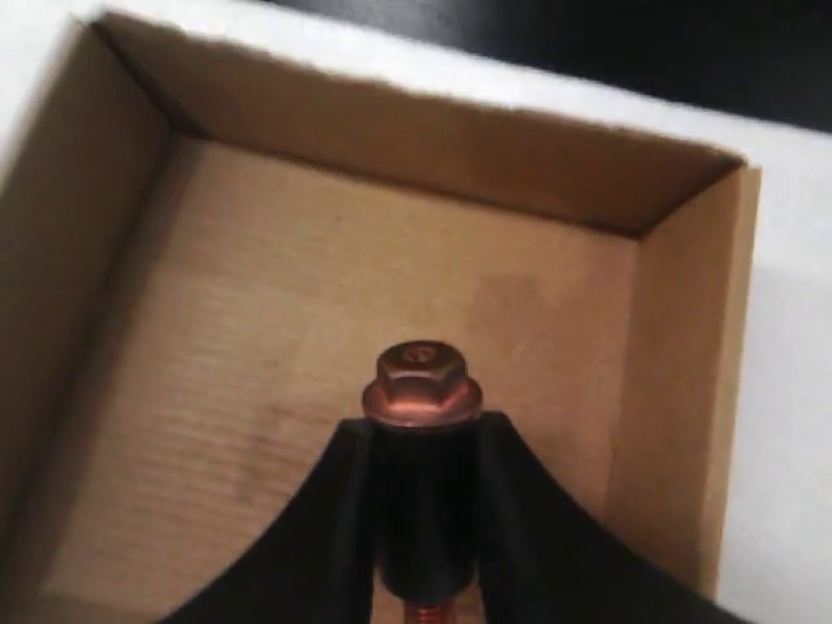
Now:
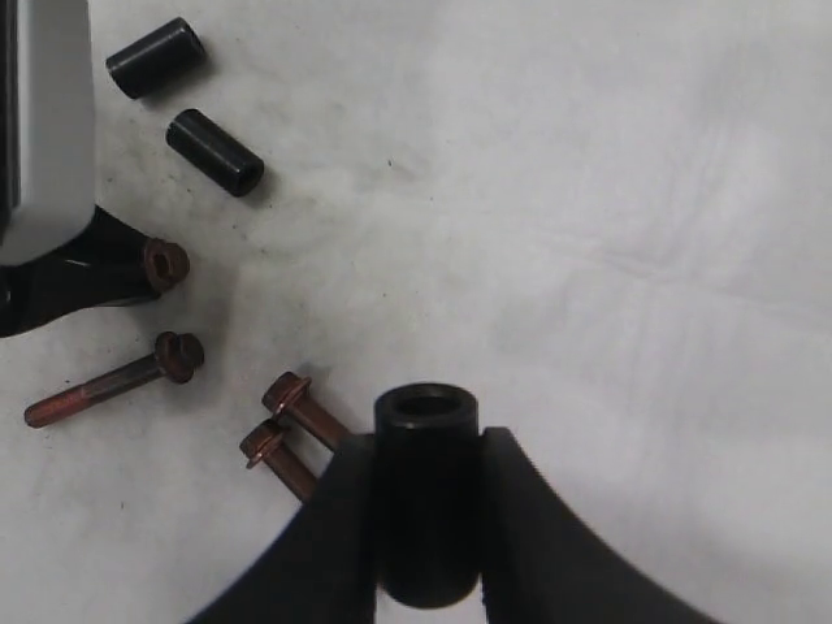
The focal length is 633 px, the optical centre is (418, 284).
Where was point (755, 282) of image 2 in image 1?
out of view
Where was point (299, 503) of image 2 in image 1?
on the gripper
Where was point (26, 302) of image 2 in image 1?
moved
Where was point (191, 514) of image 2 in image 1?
out of view
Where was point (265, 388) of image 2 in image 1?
out of view
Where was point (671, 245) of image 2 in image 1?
out of view
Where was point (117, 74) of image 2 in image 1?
out of view
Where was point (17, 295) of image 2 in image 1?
moved
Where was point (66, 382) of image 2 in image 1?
out of view
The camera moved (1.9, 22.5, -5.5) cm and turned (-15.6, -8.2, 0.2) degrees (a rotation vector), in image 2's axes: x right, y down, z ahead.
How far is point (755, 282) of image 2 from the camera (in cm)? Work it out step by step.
Same point in image 1: out of view, so can't triangulate
Estimated depth ≈ 21.9 cm
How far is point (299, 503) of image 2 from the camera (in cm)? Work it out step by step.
Same point in image 1: it moves with the camera, so can't triangulate
Estimated depth ≈ 23.9 cm
